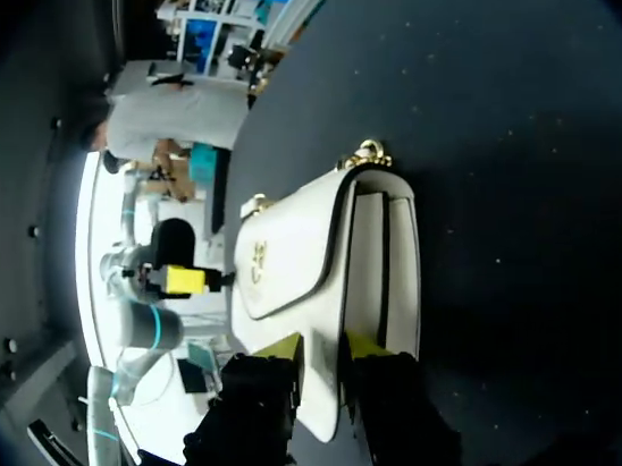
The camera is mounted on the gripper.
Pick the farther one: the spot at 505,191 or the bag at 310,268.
Looks like the bag at 310,268.
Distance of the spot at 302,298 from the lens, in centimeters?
The camera is 11.6 cm from the spot at 302,298.
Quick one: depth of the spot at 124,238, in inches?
Estimated at 39.6 in.
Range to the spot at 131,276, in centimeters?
Close to 27.3 cm.
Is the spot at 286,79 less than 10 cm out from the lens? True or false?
false
